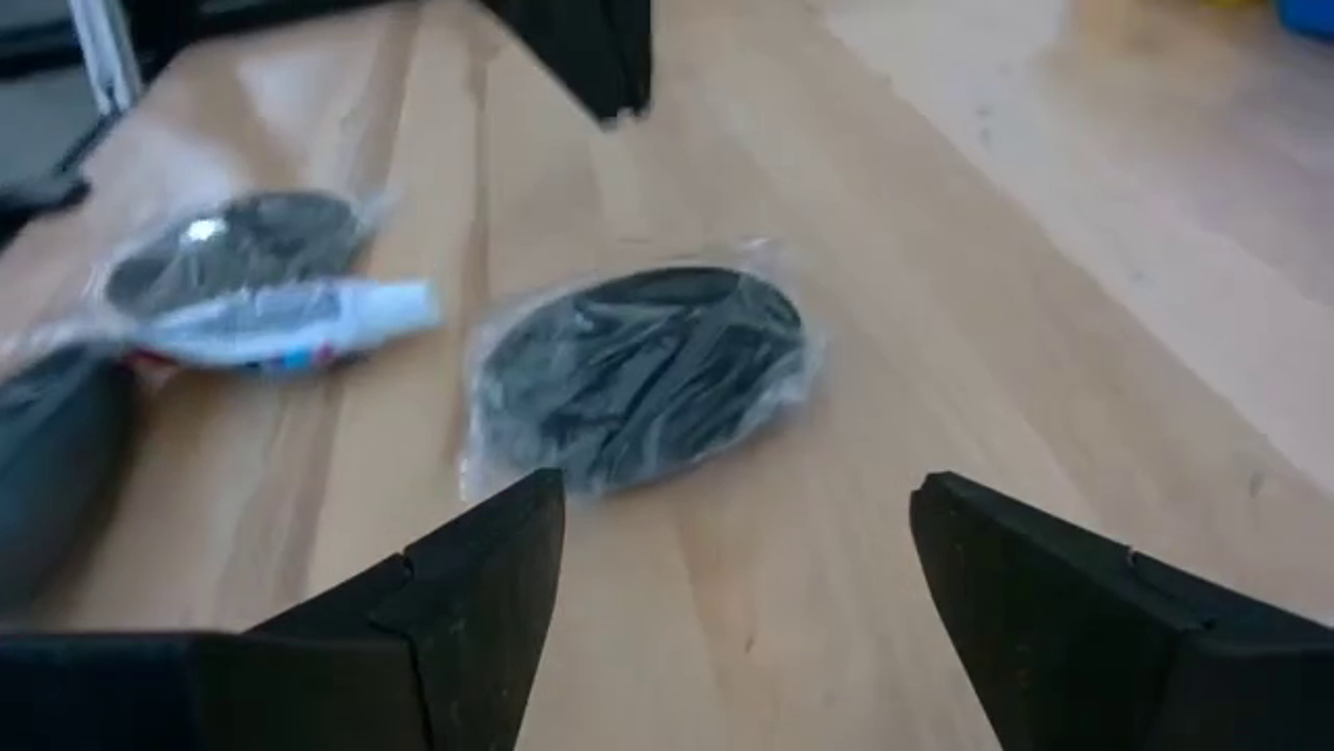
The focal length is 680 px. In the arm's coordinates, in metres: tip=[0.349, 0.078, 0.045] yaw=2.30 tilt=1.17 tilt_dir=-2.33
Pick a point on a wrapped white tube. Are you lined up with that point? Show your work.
Wrapped white tube: pixel (292, 324)
Going straight down, the gripper lands at: (764, 637)
Gap right in the image ≈ -0.135 m
Gap up in the image ≈ 0.097 m
Image right, in the arm's axes = (cos(yaw), sin(yaw)) = (cos(2.30), sin(2.30)) = (-0.666, 0.746)
Image up, in the arm's axes = (-sin(yaw), cos(yaw)) = (-0.746, -0.666)
Move = gap right × image right + gap up × image up = -0.135 × (-0.666, 0.746) + 0.097 × (-0.746, -0.666) = (0.018, -0.165) m
Target = tip + move = (0.349, 0.078) + (0.018, -0.165) = (0.367, -0.087) m
Distance to move = √(0.018² + (-0.165)²) = 0.166 m
Lined up (within 0.02 m)? 0.166 ≥ 0.02, so no
